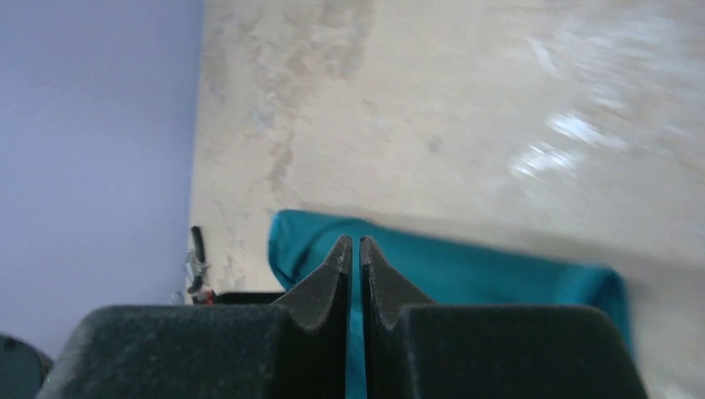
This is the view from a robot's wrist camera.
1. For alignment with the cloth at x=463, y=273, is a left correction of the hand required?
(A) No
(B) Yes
A
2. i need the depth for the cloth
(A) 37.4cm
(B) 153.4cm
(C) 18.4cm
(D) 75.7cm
C
